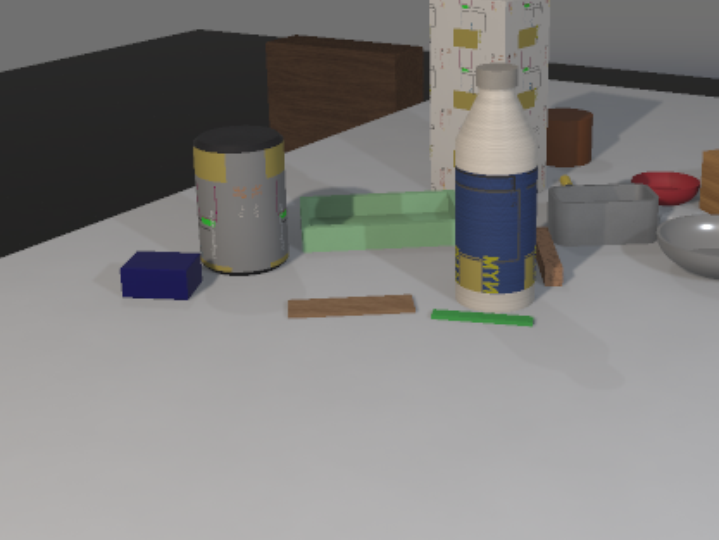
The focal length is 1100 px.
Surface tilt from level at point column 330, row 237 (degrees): 88
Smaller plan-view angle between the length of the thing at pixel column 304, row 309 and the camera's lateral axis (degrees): 4
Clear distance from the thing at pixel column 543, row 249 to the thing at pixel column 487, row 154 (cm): 1.5
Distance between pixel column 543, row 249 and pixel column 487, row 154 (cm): 14.8
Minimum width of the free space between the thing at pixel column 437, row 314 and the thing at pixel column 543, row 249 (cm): 6.6
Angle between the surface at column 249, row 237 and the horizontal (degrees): 90
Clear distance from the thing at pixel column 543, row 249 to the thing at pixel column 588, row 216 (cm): 0.7
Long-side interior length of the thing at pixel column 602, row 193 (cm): 8.1
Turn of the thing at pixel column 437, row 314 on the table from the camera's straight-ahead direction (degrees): 76
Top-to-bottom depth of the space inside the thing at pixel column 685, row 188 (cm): 1.4
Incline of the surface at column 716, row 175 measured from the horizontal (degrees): 90
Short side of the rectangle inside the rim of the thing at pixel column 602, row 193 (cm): 4.3
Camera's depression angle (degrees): 22
